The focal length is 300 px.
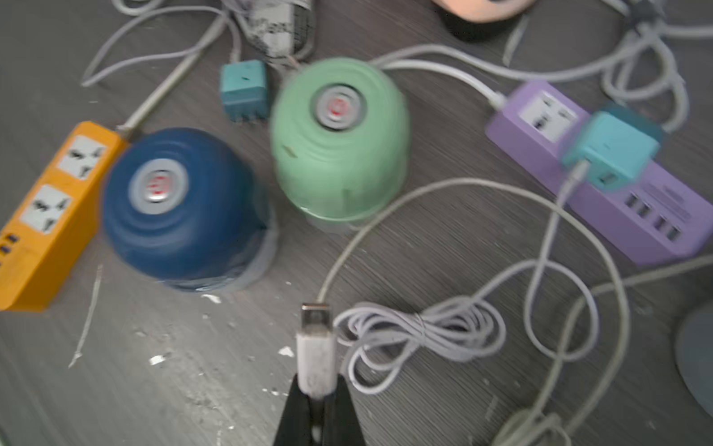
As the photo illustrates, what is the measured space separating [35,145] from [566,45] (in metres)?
0.54

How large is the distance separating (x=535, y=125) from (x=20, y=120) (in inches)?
19.85

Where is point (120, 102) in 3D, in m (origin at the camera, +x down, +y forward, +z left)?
(-0.119, 0.290, 0.250)

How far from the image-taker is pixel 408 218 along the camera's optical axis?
10.36 inches

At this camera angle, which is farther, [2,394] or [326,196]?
[2,394]

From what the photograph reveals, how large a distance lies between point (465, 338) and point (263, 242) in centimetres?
15.9

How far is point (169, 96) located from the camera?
29.5 centimetres

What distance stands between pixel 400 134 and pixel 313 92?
5.3 centimetres

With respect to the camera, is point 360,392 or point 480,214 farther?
point 480,214

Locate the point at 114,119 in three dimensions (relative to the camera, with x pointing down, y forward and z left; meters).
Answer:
(-0.101, 0.285, 0.252)

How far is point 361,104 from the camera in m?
0.16

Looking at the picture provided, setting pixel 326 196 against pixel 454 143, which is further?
pixel 454 143

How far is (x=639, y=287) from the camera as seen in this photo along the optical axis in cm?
25.1

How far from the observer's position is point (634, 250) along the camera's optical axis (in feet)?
0.82

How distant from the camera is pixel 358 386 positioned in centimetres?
22.6

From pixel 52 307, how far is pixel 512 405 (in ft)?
1.24

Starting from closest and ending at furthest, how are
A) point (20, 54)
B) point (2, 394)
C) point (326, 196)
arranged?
point (326, 196), point (2, 394), point (20, 54)

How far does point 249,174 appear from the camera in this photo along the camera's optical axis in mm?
170

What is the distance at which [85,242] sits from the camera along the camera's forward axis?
24.7cm

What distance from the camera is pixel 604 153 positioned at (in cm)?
22.6

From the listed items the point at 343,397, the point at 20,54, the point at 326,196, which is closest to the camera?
the point at 343,397

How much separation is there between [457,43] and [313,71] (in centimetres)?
21.4

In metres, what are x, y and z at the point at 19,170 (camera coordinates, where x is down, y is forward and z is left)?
(-0.050, 0.268, 0.342)
